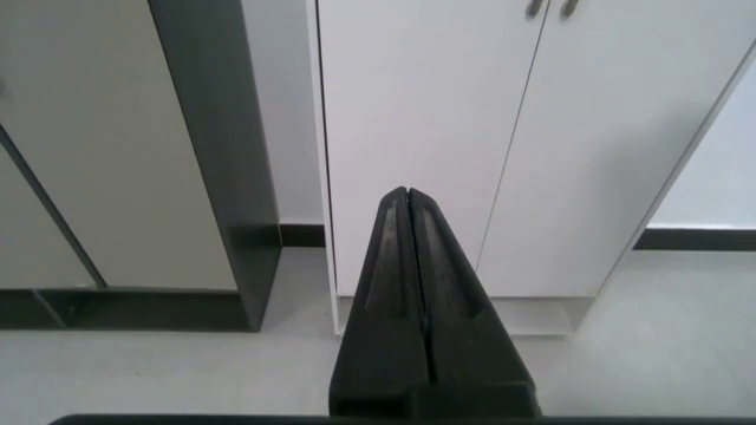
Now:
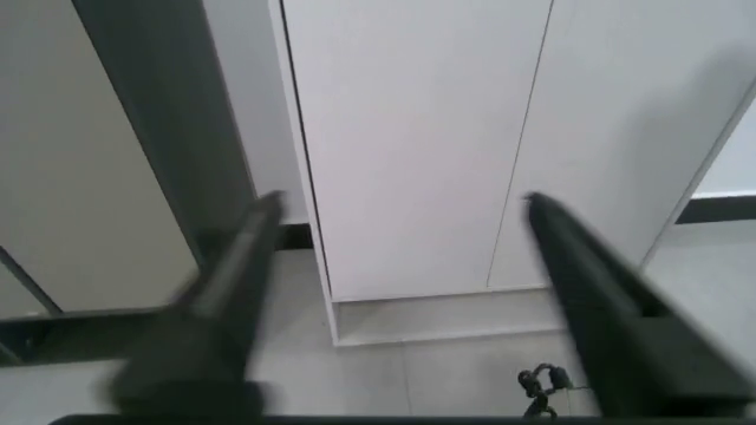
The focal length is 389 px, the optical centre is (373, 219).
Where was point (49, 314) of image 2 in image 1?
[96, 287]
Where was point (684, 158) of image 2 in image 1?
[638, 198]
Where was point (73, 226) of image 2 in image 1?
[130, 215]
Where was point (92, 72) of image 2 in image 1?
[168, 99]
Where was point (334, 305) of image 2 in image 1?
[338, 298]
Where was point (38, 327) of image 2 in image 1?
[82, 297]
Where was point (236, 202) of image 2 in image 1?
[259, 202]
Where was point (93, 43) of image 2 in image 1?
[173, 78]
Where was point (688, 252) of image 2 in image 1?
[653, 275]
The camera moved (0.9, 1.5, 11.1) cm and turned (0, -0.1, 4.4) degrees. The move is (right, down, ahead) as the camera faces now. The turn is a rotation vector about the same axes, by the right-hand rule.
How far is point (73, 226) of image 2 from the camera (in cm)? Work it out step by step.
Same point in image 1: (130, 215)
Lens distortion: small
With the camera's turn undone = (130, 215) rotated by (0, 0.1, -4.4) degrees = (131, 234)
Shift in x = 131 - 73 = 58 px
Pixels from centre = 131 - 373 = -242 px
Depth = (focal length * move right - pixels from centre * move ahead) / shift = (389 * 0.9 - (-242) * 11.1) / 58 = (350.1 - (-2686.2)) / 58 = 3036.3 / 58 = 52.4 cm
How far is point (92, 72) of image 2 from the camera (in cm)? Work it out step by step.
Same point in image 1: (168, 99)
Lens distortion: small
With the camera's turn undone = (168, 99) rotated by (0, 0.1, -4.4) degrees = (160, 115)
Shift in x = 160 - 92 = 68 px
Pixels from centre = 160 - 373 = -213 px
Depth = (focal length * move right - pixels from centre * move ahead) / shift = (389 * 0.9 - (-213) * 11.1) / 68 = (350.1 - (-2364.3)) / 68 = 2714.4 / 68 = 39.9 cm
